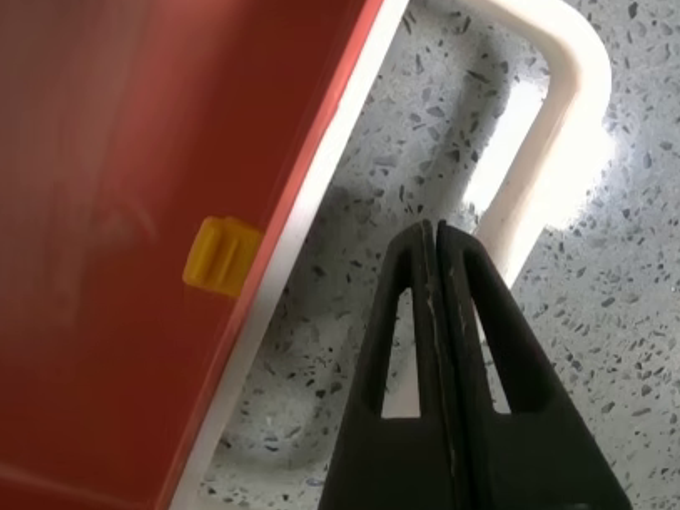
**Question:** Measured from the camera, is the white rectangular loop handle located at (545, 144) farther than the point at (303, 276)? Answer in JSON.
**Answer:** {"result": false}

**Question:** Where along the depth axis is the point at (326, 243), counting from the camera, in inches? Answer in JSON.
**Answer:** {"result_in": 6.0}

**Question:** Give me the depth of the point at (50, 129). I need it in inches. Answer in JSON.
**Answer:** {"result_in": 5.4}

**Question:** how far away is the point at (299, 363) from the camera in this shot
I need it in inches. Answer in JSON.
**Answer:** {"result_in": 6.4}

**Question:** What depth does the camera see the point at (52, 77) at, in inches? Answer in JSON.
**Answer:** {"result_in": 5.3}

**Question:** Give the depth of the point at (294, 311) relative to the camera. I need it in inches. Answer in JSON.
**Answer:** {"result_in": 6.2}

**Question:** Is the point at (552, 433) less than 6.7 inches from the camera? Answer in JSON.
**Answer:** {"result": true}

